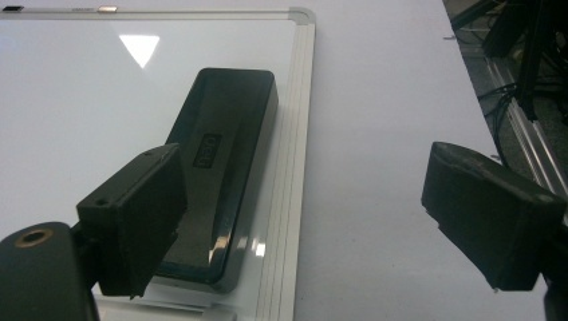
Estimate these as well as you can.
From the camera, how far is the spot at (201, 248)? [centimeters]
~12.7 cm
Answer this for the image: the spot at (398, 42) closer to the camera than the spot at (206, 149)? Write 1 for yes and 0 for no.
0
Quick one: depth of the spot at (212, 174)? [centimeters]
~14.6 cm
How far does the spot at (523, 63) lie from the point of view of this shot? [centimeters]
~103.7 cm
